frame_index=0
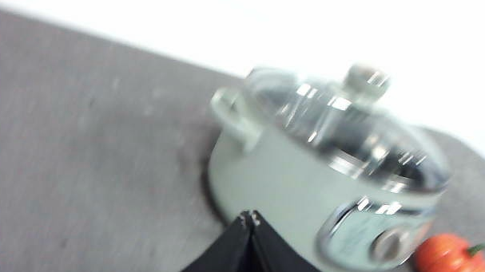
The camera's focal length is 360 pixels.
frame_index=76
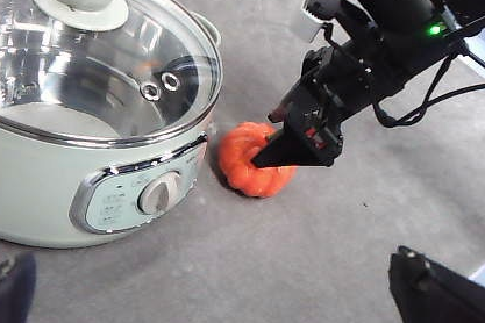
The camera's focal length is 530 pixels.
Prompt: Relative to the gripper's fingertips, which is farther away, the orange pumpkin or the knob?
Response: the orange pumpkin

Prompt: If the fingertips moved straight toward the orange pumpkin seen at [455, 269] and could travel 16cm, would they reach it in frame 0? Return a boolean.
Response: false

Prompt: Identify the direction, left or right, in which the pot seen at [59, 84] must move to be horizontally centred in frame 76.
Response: right

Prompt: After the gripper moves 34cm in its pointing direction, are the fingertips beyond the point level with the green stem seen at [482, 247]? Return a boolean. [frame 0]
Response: true

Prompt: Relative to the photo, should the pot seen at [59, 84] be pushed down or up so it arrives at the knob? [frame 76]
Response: down

